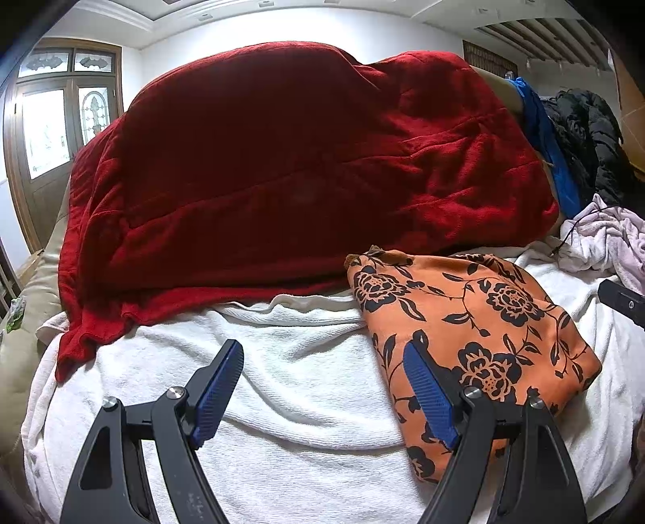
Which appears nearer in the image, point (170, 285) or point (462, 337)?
point (462, 337)

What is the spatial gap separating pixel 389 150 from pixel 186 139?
40.8 cm

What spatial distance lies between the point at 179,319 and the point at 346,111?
52.0 centimetres

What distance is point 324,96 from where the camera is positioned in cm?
41.7

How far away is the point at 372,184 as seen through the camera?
435mm

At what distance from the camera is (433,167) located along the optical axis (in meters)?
0.45

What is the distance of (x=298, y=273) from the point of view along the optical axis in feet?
1.31

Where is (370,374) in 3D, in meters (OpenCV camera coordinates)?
(0.056, 0.112, 0.268)

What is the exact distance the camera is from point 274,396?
251mm

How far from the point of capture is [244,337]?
331mm

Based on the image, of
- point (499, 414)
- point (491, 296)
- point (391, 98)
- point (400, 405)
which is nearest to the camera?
point (499, 414)

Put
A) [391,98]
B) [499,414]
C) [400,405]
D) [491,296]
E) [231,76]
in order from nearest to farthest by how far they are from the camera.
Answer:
[499,414], [400,405], [491,296], [231,76], [391,98]

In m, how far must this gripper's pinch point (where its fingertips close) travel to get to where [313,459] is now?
0.15

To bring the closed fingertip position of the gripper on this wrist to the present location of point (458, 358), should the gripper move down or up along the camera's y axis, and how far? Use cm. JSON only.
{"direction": "down", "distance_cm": 4.4}

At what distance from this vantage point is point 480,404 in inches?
2.52

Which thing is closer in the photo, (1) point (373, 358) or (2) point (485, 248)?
(1) point (373, 358)

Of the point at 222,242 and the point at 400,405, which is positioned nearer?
the point at 400,405

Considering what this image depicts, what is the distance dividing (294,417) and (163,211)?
410mm

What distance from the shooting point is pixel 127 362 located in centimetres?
28.9

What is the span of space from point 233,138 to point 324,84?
0.23 metres

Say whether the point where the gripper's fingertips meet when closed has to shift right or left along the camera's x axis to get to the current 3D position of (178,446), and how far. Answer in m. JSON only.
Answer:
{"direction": "left", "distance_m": 0.041}

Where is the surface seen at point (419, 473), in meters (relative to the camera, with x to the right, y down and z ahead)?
(0.086, 0.173, 0.155)

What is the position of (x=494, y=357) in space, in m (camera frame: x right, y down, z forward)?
(0.175, 0.081, 0.198)

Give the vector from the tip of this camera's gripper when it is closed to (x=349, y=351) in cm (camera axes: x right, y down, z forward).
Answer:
(3.3, 5.7, 16.8)

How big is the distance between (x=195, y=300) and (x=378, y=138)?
1.574ft

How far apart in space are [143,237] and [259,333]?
292 mm

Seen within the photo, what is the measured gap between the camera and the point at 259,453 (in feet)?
0.66
